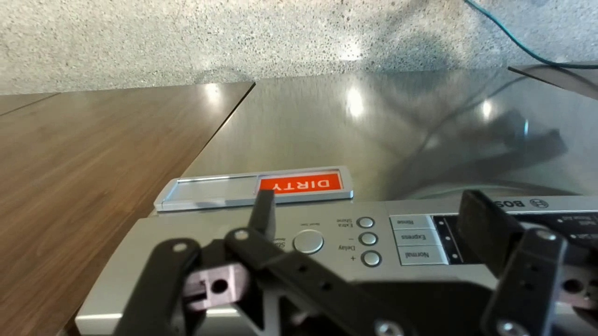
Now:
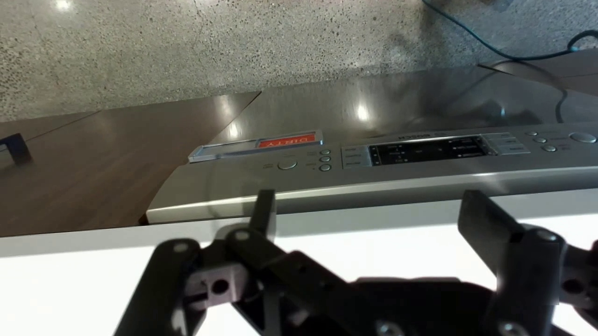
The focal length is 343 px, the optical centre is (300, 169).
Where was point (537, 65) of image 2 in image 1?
[580, 74]
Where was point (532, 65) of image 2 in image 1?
[574, 73]
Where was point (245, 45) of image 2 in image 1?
[238, 25]
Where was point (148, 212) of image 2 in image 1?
[79, 319]
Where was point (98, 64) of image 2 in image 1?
[58, 35]
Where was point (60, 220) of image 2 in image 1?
out of view
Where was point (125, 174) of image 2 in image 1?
[66, 214]
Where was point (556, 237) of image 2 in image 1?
on the gripper
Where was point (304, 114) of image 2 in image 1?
[313, 125]
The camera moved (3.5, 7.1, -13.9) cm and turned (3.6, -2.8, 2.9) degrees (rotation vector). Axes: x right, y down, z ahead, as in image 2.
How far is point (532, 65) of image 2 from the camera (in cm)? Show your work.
In image 1: (574, 73)
Lens distortion: small
Without the rotation = (574, 73) rotated by (-3.6, 2.8, -2.9) degrees = (593, 78)
Parallax in x = 593 − 532 = 61 px
Pixels from centre = 593 − 300 = 293 px
Depth = (focal length × move right − pixels from centre × move ahead) ÷ parallax = (343 × 3.5 − 293 × (-13.9)) ÷ 61 = (1200.5 − (-4072.7)) ÷ 61 = 5273.2 ÷ 61 = 86.4 cm
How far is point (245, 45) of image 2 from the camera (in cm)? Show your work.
In image 1: (238, 25)
Lens distortion: small
Without the rotation = (238, 25) rotated by (-3.6, 2.8, -2.9) degrees = (250, 54)
Parallax in y = 54 − 45 = 9 px, too small to triangulate
Depth ≈ 106.0 cm
